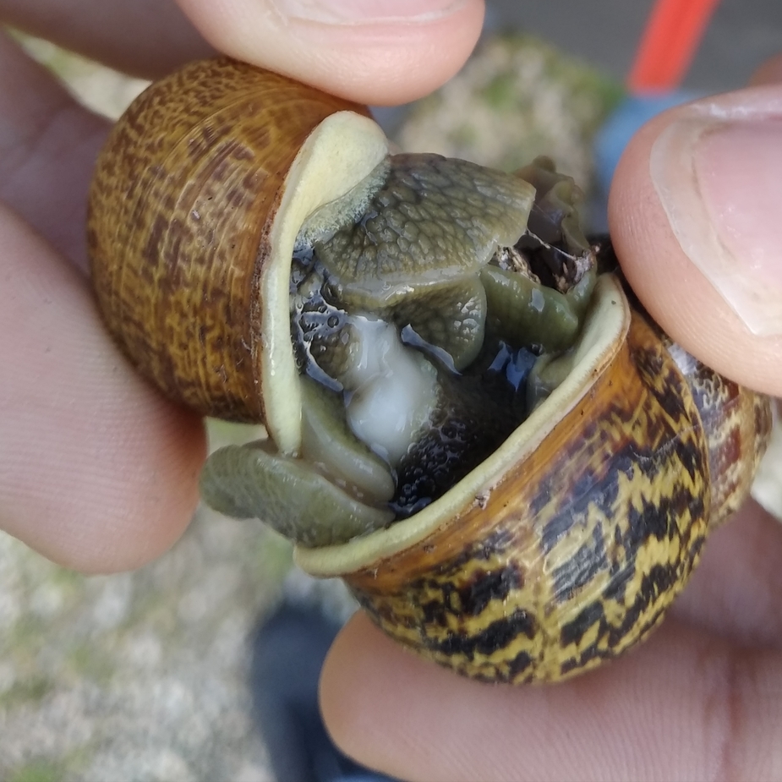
> Could you tell me how long the pair of mating snail is in the real world?
[A] 10.7 centimeters
[B] 5.2 centimeters
B
> How far is the pair of mating snail from me, looking through this camera?
[A] 7.0 centimeters
[B] 5.0 centimeters
[C] 9.9 centimeters
C
